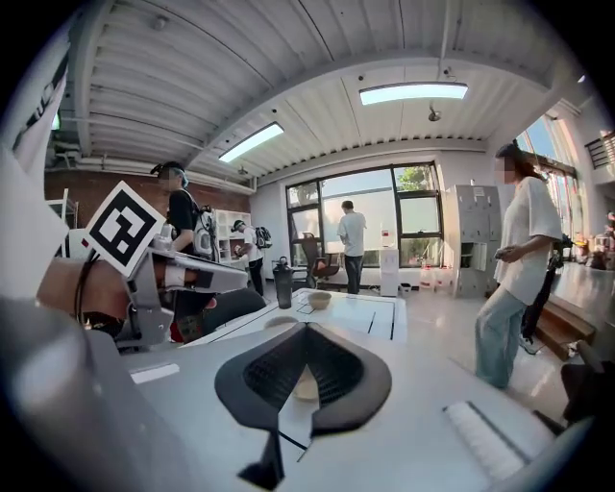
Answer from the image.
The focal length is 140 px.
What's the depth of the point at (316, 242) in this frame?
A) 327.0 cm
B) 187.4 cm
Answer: A)
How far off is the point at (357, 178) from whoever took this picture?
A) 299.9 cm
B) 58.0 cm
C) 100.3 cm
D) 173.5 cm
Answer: A)
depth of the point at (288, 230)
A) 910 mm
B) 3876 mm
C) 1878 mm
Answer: B)
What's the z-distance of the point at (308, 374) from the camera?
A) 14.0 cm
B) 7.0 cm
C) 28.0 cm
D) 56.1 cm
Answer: C)
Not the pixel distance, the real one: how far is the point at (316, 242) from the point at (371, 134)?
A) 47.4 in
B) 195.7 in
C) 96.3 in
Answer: C)
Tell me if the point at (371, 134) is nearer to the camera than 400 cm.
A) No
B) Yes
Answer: B)
